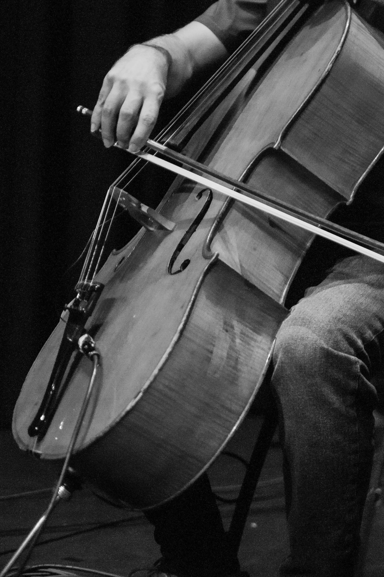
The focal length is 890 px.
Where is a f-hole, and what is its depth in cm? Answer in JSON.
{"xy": [189, 233], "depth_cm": 123.8}
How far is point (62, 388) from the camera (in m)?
1.179
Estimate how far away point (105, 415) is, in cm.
108.7
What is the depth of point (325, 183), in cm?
126.5
